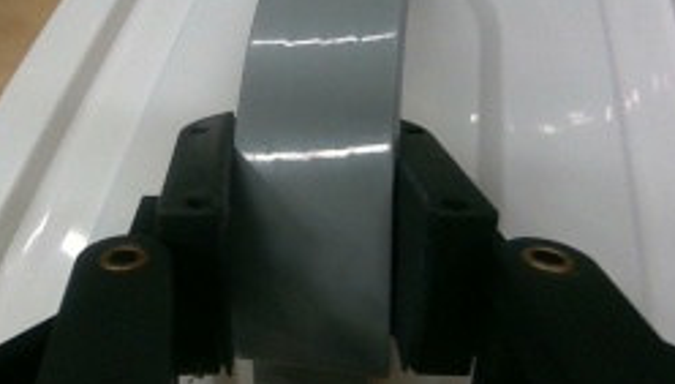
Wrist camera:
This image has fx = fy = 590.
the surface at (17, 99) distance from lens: 17.6 cm.
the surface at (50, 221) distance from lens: 16.3 cm.
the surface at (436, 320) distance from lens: 8.0 cm.
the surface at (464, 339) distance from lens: 8.2 cm.
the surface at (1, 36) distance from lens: 23.9 cm.
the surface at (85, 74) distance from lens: 18.2 cm.
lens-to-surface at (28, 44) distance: 23.6 cm.
